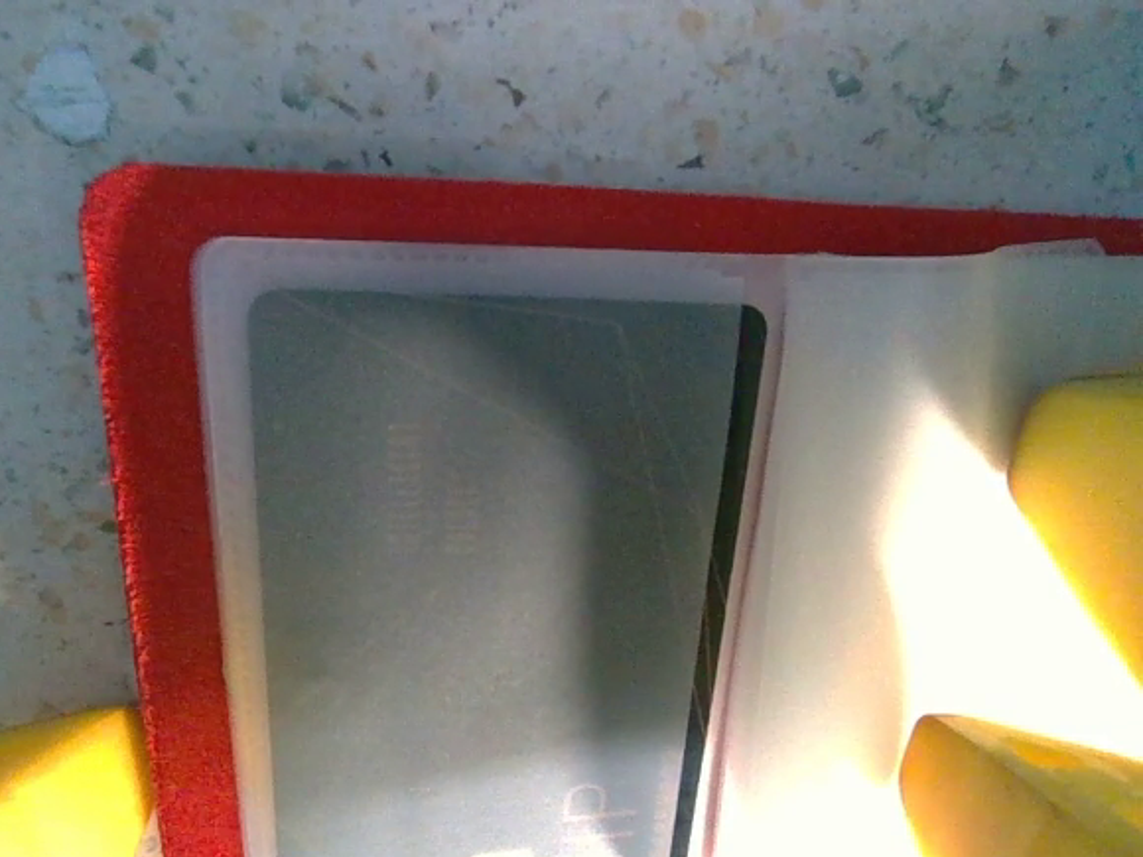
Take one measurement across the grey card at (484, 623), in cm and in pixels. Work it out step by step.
True span ≈ 5.1 cm
Opposite edges: (265, 616), (700, 631)
Apparent span = sqrt((700 - 265)^2 + (631 - 616)^2) = 435 px
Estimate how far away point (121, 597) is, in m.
0.09
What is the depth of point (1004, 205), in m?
0.10
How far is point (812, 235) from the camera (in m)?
0.09
